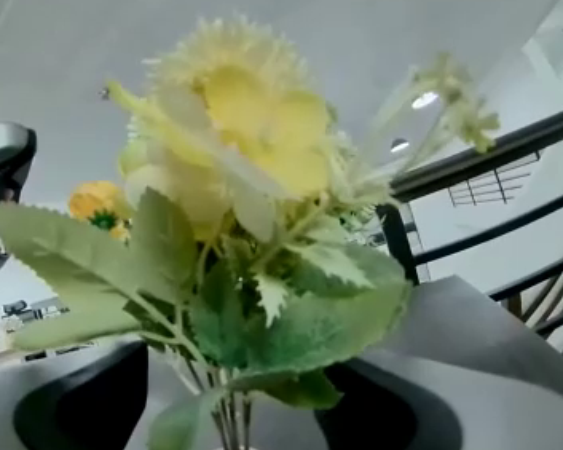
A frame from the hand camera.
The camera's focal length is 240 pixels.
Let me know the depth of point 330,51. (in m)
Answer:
3.54 meters
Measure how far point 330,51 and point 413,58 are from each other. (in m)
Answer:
1.93 meters
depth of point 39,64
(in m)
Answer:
1.49 meters
